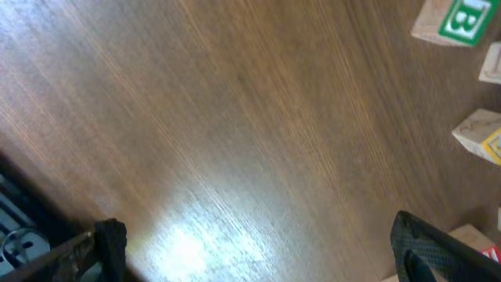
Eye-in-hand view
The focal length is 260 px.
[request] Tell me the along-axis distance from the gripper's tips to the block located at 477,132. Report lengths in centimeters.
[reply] 12.3 centimeters more.
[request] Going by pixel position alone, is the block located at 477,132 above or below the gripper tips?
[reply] In the camera image, the block located at 477,132 is above the gripper tips.
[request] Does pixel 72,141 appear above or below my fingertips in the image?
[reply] Pixel 72,141 appears above the fingertips in the image.
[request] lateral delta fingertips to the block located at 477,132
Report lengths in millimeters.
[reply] Looks like 191 millimeters right.
